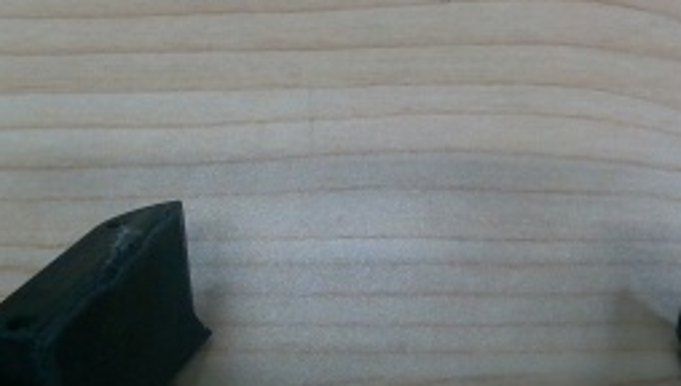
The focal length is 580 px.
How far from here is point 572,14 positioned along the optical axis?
128 mm

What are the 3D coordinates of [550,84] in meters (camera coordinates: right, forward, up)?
(0.044, 0.120, 0.023)

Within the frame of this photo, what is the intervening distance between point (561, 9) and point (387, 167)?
0.058 meters

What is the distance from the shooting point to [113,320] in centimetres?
6.7

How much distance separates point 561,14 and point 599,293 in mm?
66

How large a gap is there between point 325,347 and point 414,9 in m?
0.078

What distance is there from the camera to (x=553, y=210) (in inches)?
4.16

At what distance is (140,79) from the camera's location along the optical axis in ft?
0.412

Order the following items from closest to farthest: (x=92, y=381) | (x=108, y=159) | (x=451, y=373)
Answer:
(x=92, y=381)
(x=451, y=373)
(x=108, y=159)

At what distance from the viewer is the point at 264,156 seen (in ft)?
0.376

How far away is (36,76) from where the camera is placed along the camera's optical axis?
12.7cm

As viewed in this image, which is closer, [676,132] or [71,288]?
[71,288]

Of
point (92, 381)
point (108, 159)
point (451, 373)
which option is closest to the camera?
point (92, 381)

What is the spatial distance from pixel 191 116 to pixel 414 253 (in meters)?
0.053

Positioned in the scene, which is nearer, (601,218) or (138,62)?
(601,218)

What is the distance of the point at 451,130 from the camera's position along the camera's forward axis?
11.5cm

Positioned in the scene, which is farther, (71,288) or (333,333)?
(333,333)

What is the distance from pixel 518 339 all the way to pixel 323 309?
0.110ft

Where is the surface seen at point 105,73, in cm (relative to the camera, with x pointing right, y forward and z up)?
(-4.9, 12.6, 2.5)

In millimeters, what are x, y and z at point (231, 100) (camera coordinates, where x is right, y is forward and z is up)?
(-22, 122, 19)

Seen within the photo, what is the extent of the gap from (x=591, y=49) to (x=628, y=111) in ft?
0.056

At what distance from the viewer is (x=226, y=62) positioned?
0.126m

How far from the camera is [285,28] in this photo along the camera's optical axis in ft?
0.427
